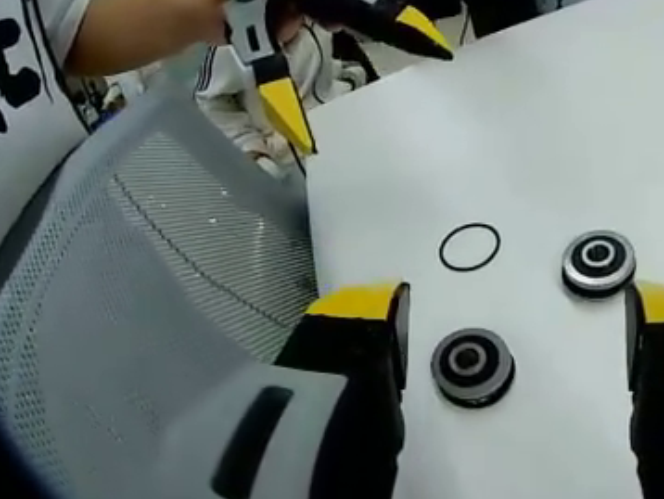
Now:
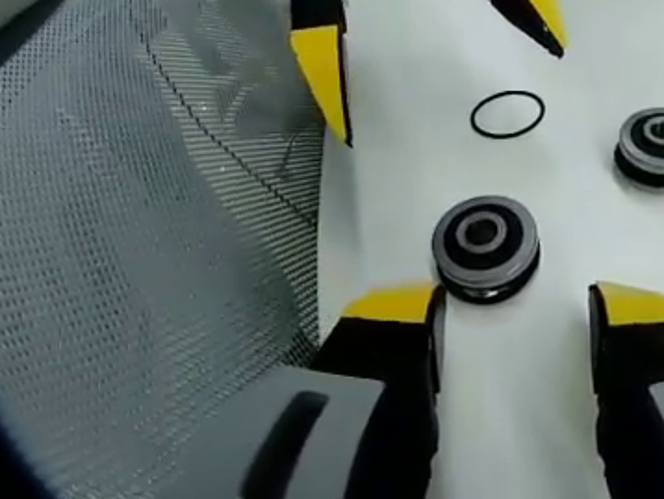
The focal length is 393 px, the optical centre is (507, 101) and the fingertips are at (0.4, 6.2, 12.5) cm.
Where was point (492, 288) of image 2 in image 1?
[481, 398]
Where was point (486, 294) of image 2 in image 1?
[477, 401]
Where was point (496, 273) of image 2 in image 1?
[482, 388]
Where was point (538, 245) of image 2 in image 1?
[512, 362]
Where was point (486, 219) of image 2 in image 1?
[470, 348]
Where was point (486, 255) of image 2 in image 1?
[473, 375]
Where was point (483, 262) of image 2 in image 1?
[471, 380]
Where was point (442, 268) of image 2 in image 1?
[441, 386]
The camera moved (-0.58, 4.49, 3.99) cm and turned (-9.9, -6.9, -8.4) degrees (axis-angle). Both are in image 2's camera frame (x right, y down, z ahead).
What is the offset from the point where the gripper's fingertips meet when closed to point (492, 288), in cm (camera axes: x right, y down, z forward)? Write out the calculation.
Match in image 1: (481, 398)
Lens distortion: too large to triangulate
Depth by eye ≈ 13.1 cm
Right of the camera ≈ -0.5 cm
Down from the camera ≈ 6.8 cm
Offset = (right, down, depth) − fingertips = (-0.5, 6.8, 13.1) − (0.4, 6.2, 12.5) = (-0.9, 0.6, 0.6) cm
Would closing now pinch that exact spot? maybe
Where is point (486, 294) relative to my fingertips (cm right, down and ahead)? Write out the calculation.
Match in image 1: (477, 401)
Lens distortion: too large to triangulate
Depth by eye ≈ 13.2 cm
Right of the camera ≈ -0.7 cm
Down from the camera ≈ 7.1 cm
Offset = (right, down, depth) − fingertips = (-0.7, 7.1, 13.2) − (0.4, 6.2, 12.5) = (-1.1, 0.9, 0.7) cm
Would closing now pinch that exact spot? maybe
